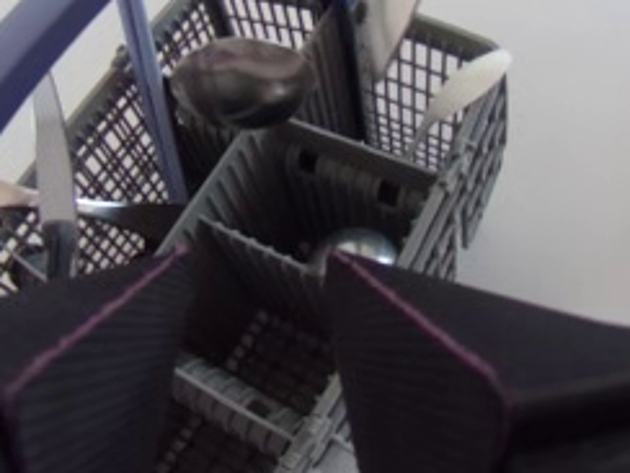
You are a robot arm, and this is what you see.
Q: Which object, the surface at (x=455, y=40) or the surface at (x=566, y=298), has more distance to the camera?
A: The surface at (x=566, y=298)
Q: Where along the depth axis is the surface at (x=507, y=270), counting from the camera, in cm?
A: About 29.4 centimeters
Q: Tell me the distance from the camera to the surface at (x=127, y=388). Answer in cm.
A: About 7.6 centimeters
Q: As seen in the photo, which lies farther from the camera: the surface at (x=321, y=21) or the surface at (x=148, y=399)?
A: The surface at (x=321, y=21)
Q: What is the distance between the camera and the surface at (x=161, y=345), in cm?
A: About 9.3 centimeters
